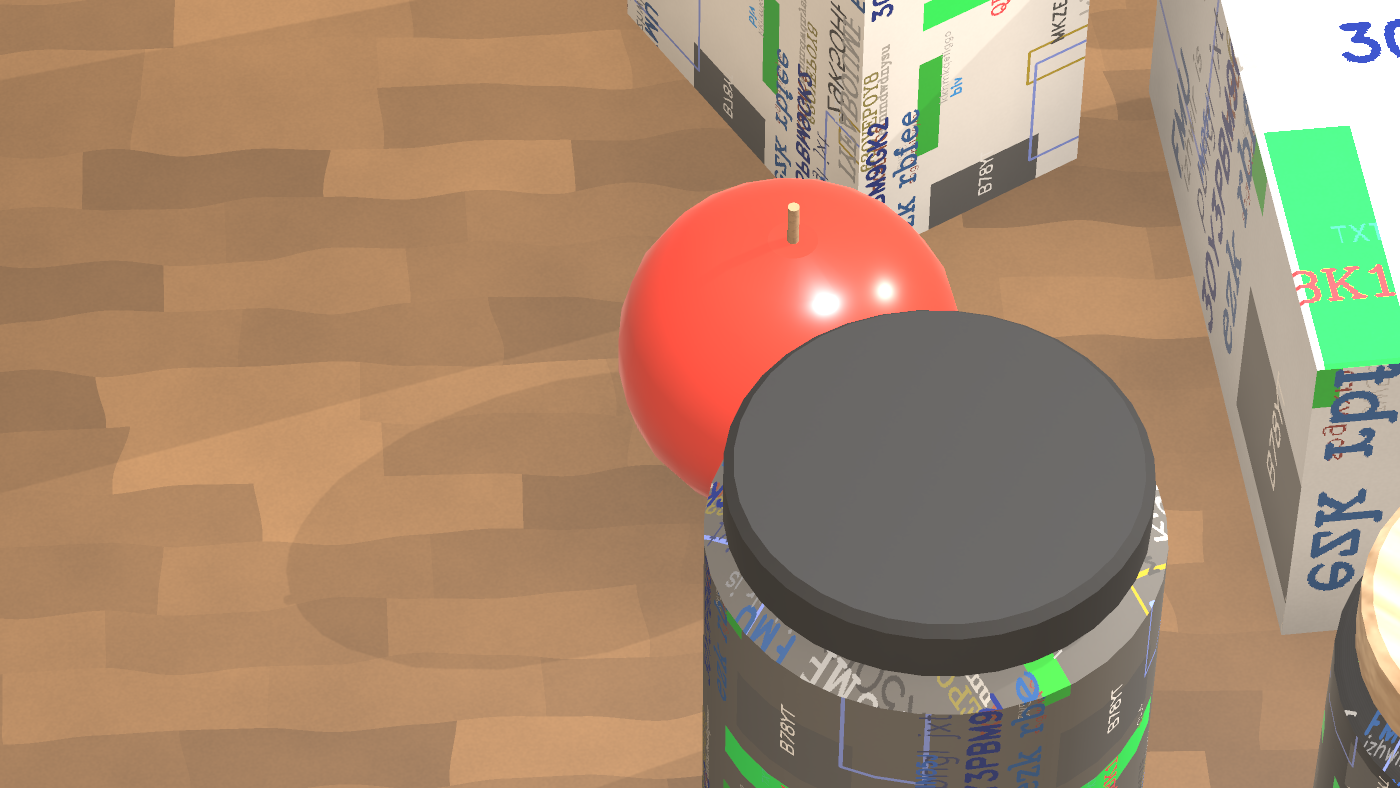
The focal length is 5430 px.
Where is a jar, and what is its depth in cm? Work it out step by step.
Position in the image: (932, 566)
Opposite edges: (704, 548), (1167, 548)
Apparent size = 1167 - 704 = 463 px
True size ≈ 8.9 cm
Distance = focal length × true size / apparent size = 5430 × 8.9 / 463 = 104.4 cm
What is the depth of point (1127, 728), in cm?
105.1
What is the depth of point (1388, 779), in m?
0.996
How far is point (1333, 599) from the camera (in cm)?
115.6
